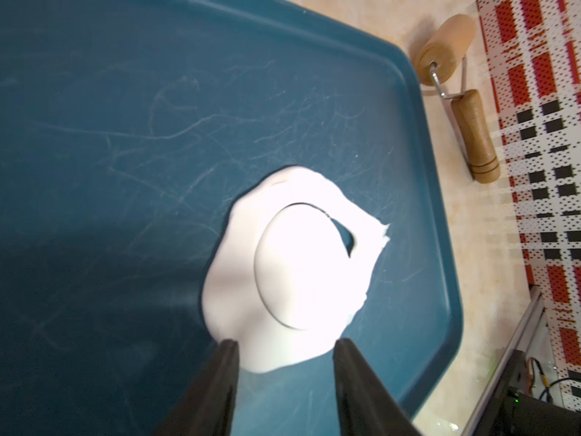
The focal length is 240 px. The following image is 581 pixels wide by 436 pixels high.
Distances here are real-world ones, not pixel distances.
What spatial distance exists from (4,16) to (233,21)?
0.289 ft

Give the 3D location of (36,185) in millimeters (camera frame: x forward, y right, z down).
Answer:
(76, -82, -10)

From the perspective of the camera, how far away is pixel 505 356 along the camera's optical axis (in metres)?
0.330

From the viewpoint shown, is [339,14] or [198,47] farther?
[339,14]

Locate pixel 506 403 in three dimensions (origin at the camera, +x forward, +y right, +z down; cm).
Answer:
(28.9, 24.7, 19.9)

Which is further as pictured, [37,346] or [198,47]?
[198,47]

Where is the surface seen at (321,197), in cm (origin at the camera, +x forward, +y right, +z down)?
(14.7, 1.9, -1.2)

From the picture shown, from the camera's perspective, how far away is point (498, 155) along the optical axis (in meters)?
0.445

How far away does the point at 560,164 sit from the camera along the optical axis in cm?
43.1

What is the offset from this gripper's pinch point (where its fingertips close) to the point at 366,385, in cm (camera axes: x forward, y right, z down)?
(-2.5, 2.4, -0.5)

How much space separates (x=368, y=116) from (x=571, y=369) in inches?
24.35

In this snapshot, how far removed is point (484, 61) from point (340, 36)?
1.385ft

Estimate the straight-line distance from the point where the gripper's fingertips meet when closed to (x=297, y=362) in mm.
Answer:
36

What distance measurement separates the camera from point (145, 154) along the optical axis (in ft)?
0.313

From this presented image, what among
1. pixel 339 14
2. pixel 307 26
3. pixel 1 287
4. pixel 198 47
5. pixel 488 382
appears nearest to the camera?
pixel 1 287

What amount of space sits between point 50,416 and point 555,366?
71.3 cm

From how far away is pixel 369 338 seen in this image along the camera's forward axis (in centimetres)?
16.5

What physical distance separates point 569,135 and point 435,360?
0.470 meters

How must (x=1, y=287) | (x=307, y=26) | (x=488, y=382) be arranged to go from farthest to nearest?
(x=488, y=382), (x=307, y=26), (x=1, y=287)

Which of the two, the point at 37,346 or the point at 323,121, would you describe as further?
the point at 323,121

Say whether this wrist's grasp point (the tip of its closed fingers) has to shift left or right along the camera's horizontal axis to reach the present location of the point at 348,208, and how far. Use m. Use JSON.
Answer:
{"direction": "right", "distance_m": 0.040}

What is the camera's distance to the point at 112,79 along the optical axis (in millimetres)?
91

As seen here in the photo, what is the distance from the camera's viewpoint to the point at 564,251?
438 millimetres

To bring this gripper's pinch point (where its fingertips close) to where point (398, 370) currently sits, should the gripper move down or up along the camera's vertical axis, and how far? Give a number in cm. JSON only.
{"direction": "down", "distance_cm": 5.6}

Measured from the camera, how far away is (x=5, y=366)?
0.069 metres

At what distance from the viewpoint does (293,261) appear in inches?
5.07

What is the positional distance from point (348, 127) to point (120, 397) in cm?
18.0
